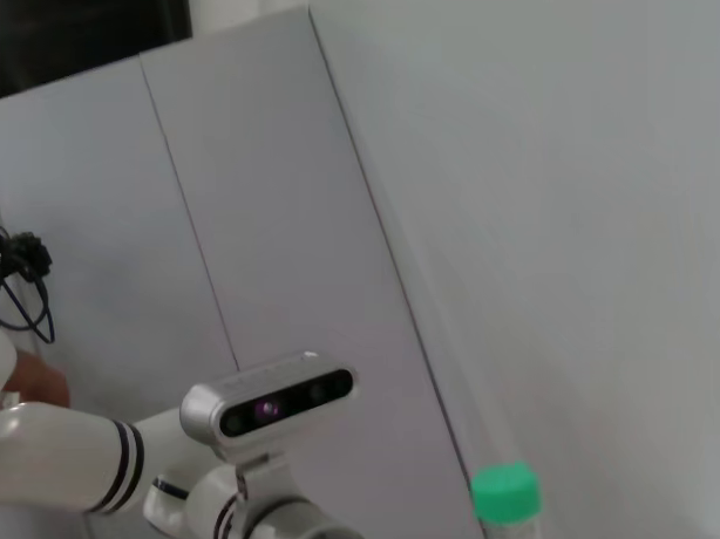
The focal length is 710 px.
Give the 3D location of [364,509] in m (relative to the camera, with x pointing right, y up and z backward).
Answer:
(0.006, -0.332, -0.989)

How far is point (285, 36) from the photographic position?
1.07 meters

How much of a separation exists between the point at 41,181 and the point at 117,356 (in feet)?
0.85

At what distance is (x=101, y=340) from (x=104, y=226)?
0.503 ft

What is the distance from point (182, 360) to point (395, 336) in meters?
0.30

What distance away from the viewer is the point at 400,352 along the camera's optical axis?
40.35 inches

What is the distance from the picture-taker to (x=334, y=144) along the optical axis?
104.9 centimetres

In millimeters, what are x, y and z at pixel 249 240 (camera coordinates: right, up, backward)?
(-157, 41, -1010)

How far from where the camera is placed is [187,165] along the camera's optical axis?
39.57 inches

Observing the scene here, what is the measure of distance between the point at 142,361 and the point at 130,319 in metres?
0.06

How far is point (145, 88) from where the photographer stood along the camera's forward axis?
1.01m

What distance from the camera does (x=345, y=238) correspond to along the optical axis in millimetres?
1032

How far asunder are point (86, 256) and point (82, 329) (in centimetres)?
9.9

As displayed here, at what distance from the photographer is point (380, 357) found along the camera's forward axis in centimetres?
101.9

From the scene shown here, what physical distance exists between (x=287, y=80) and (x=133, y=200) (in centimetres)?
28.4

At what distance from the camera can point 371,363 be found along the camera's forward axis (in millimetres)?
1016

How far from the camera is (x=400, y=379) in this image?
1021 millimetres

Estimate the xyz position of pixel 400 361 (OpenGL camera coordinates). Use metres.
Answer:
(0.058, -0.133, -1.023)
